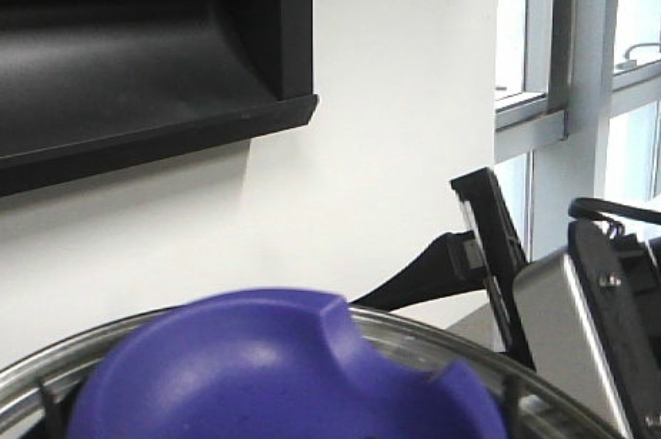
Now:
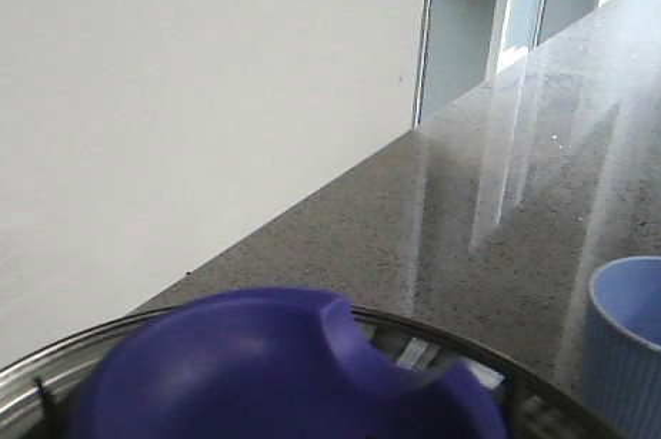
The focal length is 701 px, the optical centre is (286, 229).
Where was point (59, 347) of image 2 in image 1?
moved
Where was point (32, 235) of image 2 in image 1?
hidden
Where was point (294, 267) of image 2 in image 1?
hidden
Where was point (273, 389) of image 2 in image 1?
moved
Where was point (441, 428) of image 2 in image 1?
on the gripper
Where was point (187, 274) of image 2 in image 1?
hidden
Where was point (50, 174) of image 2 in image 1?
hidden
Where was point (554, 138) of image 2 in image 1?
hidden
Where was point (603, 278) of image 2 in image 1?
hidden
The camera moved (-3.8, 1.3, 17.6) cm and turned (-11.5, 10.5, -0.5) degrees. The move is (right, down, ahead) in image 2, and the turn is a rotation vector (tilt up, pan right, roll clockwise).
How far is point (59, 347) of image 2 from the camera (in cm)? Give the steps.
In image 1: it moved, so can't triangulate
Estimated depth ≈ 18.4 cm
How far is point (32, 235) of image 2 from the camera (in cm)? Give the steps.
In image 1: hidden, so can't triangulate
Estimated depth ≈ 40.2 cm
